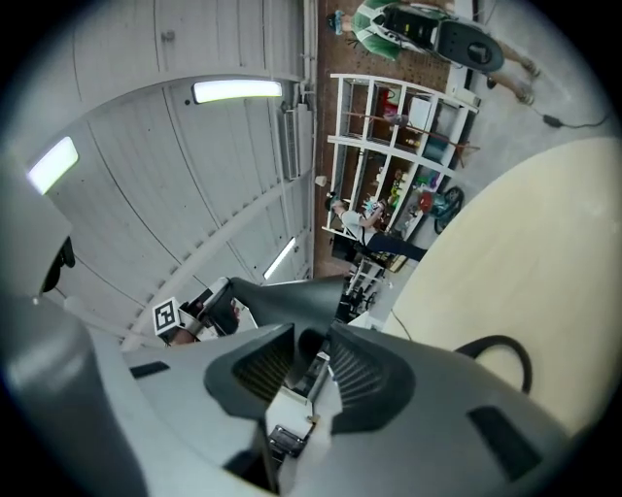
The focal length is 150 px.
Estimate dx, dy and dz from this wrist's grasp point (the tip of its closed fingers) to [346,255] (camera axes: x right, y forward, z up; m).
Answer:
(0.901, 3.986, -0.053)

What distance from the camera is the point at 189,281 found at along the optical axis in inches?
64.81

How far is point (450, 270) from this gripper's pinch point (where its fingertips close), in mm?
437

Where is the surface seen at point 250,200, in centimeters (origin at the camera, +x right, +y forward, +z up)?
(-106.4, 223.4, 85.3)

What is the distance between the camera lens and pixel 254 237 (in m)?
2.676

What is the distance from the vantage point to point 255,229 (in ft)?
8.581

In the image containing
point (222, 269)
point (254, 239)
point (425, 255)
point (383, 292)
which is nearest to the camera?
point (425, 255)

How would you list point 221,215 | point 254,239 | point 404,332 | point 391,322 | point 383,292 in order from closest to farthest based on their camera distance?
point 404,332 < point 391,322 < point 221,215 < point 254,239 < point 383,292

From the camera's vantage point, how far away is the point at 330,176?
307.1 cm

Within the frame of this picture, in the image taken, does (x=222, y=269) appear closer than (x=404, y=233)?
Yes

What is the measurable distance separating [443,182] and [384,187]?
1.078 m

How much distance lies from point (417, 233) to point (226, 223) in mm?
3283

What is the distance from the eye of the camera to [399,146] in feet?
5.809

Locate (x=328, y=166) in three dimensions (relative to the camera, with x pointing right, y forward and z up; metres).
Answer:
(0.307, 2.915, 1.862)

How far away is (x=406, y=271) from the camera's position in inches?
95.60

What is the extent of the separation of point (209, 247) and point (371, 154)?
9.076 feet

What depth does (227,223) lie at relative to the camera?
1.939m

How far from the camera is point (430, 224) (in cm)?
200.6

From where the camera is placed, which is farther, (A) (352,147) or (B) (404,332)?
(A) (352,147)

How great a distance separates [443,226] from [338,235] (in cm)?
241.6

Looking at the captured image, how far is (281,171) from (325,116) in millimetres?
1389

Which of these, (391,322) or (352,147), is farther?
(352,147)

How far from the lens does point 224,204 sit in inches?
71.03

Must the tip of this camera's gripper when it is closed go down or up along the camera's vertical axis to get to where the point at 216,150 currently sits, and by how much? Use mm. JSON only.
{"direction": "up", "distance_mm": 1262}

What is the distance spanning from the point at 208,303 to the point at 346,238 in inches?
139.94

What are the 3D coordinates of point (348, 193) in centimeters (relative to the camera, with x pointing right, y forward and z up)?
(75.2, 311.7, 131.1)

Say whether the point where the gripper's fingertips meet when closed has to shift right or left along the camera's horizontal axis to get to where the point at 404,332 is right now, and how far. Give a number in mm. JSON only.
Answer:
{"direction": "right", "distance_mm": 326}
